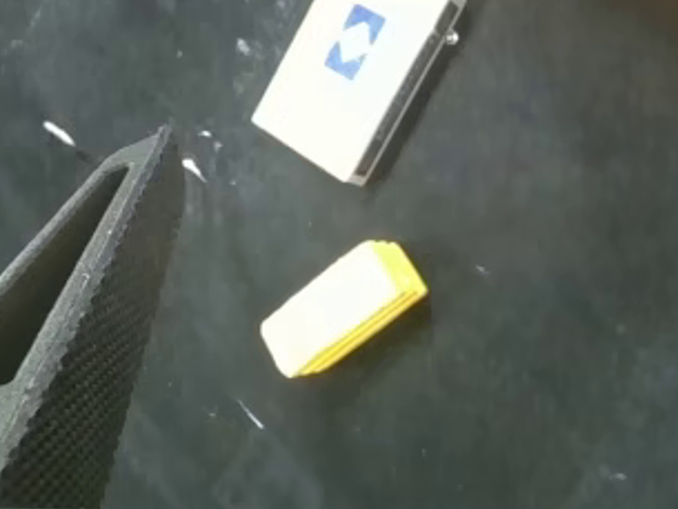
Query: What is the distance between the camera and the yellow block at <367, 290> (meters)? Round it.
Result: 0.30 m
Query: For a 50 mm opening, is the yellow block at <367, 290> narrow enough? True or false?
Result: True
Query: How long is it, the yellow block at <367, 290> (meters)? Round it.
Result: 0.07 m
